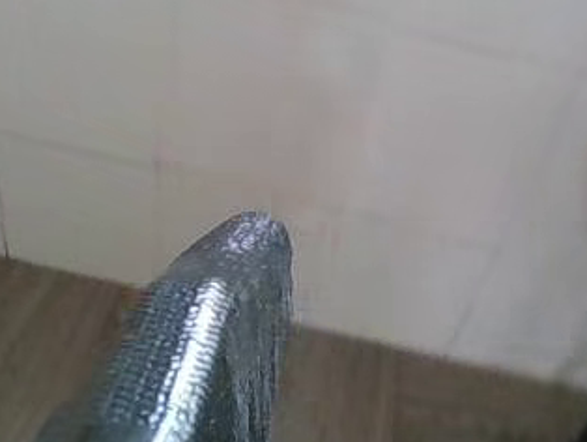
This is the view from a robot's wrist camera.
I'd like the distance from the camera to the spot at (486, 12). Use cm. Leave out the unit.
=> 65.7
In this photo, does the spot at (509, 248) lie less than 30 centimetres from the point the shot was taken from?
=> nope
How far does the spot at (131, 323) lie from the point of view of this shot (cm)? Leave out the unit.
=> 7.3
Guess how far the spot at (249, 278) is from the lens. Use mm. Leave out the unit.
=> 79
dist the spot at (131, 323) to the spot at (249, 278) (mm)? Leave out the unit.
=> 13
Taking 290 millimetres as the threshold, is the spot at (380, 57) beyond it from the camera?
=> yep
